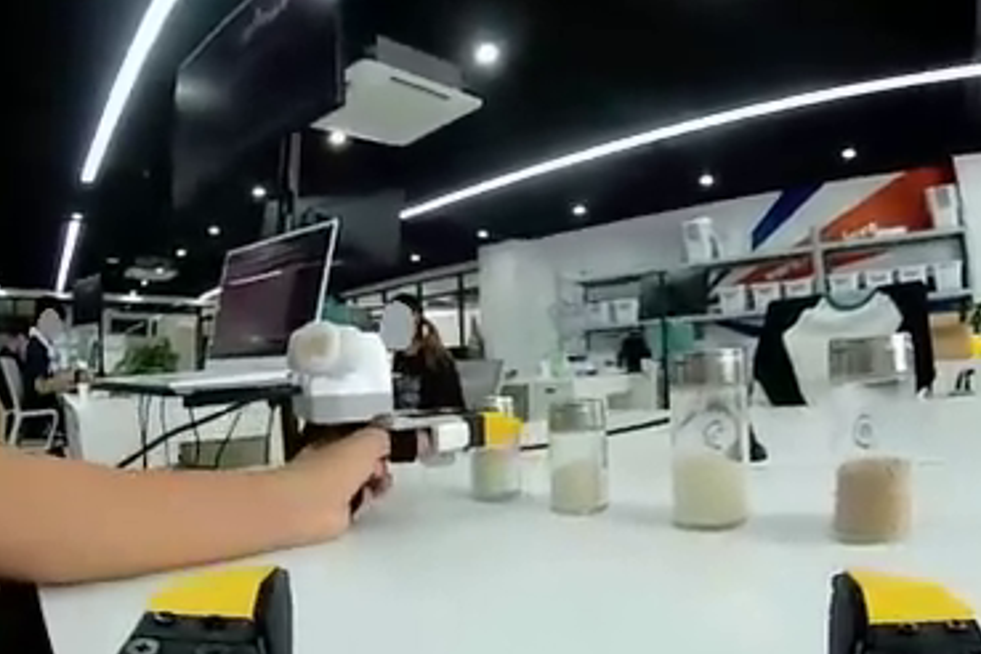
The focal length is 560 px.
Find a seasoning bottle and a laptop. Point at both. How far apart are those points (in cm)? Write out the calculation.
Seasoning bottle: at (711, 381), depth ≈ 35.0 cm
Laptop: at (275, 288), depth ≈ 85.4 cm
Gap across the image ≈ 58.2 cm
Depth gap = 85.4 - 35.0 = 50.4 cm
Straight-line distance = √(gap across the image² + depth gap²) = √(58.2² + 50.4²) = 77.0 cm
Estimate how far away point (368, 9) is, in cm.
281.8
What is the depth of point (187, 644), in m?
0.069
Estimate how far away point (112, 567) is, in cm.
22.1
